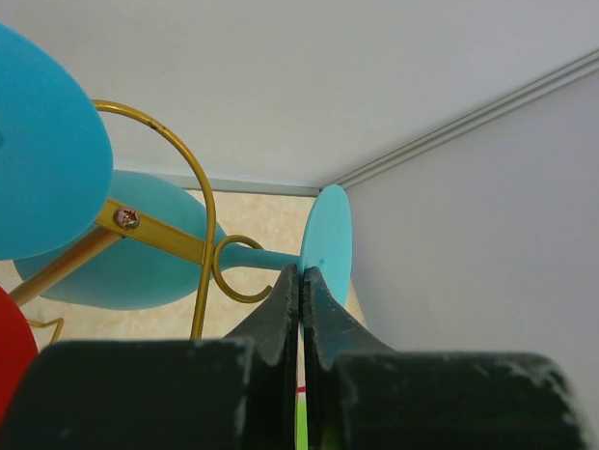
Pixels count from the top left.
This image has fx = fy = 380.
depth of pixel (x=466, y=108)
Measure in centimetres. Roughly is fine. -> I'd say 80 cm.
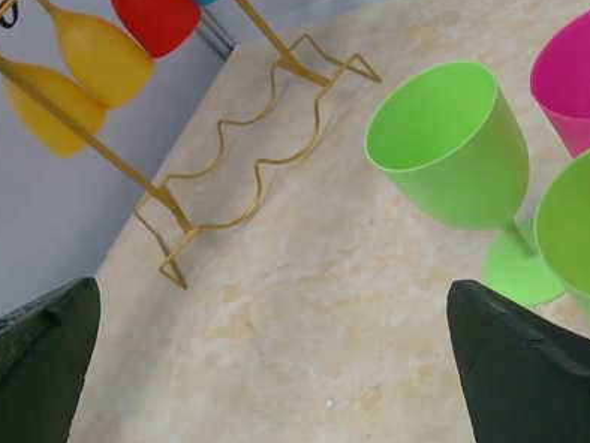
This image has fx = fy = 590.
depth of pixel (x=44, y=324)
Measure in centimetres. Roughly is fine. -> I'd say 12 cm.
